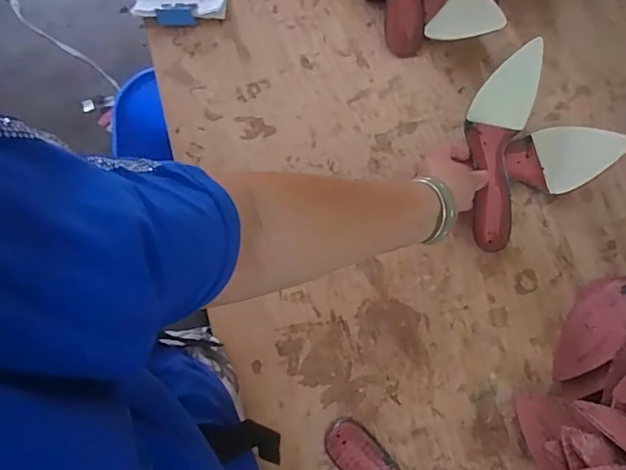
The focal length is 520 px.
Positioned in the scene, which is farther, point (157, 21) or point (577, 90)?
point (157, 21)

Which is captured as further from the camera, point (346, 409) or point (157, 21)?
point (157, 21)

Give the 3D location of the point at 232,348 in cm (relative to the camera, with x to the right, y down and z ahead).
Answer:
(-9.5, 14.2, 67.3)

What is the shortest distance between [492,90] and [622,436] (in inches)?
16.57

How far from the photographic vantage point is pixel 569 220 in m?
0.63

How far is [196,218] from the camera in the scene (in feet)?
1.02

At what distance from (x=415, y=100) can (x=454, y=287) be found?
0.864 feet

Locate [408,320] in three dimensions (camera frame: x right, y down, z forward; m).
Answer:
(0.122, 0.108, 0.636)

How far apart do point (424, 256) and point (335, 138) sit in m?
0.20

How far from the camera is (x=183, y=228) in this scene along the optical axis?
0.30 metres

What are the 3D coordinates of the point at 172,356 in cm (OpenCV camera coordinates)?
(-11.8, 10.7, 48.2)

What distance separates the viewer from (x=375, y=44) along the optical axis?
2.415 ft

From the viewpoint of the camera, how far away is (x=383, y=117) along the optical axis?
2.332 ft

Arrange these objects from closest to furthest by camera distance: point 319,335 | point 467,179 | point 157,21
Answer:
point 467,179
point 319,335
point 157,21

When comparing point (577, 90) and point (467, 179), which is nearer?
point (467, 179)

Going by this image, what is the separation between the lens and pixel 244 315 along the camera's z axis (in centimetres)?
67.6

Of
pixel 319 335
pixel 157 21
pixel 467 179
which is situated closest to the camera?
pixel 467 179

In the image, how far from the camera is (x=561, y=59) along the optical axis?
2.245 feet

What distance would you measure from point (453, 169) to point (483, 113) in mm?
109

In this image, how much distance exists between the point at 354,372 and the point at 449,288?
159mm

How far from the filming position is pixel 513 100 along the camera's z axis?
636 mm

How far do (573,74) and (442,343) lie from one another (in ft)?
1.36

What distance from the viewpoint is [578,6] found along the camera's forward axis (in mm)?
696
